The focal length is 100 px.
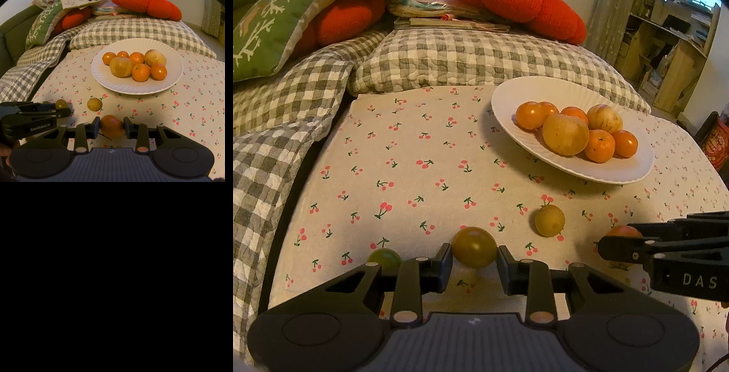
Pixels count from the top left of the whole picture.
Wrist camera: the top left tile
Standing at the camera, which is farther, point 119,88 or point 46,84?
point 46,84

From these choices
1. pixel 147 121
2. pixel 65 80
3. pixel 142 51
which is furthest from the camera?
pixel 65 80

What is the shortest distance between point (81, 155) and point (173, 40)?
38.7 cm

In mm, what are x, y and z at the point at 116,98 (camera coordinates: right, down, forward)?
(10, 6, 219)

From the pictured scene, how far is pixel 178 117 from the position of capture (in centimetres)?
16.4

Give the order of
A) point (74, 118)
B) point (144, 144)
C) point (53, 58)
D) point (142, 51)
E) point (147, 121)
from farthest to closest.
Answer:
point (53, 58), point (142, 51), point (74, 118), point (147, 121), point (144, 144)

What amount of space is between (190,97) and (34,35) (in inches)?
26.42

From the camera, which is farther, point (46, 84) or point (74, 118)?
point (46, 84)

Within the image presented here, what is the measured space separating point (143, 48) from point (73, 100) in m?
0.234

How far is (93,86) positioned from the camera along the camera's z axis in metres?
0.252

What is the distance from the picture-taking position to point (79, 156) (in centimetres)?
4.9

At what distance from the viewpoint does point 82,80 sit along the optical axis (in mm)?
274

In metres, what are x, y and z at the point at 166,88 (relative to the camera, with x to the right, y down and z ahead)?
(0.089, -0.011, 0.155)

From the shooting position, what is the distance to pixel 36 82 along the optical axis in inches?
11.19

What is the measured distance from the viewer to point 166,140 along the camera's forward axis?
6.1cm

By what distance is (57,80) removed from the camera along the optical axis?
0.304 m

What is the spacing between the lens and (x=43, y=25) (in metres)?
0.335

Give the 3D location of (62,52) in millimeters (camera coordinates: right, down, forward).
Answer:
(-210, -181, 386)

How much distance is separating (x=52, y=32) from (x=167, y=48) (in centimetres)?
56.0

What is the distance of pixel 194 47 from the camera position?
0.250 meters

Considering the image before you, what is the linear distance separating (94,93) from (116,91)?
81 mm

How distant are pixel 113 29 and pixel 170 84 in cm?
29.2

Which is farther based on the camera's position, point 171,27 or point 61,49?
point 61,49
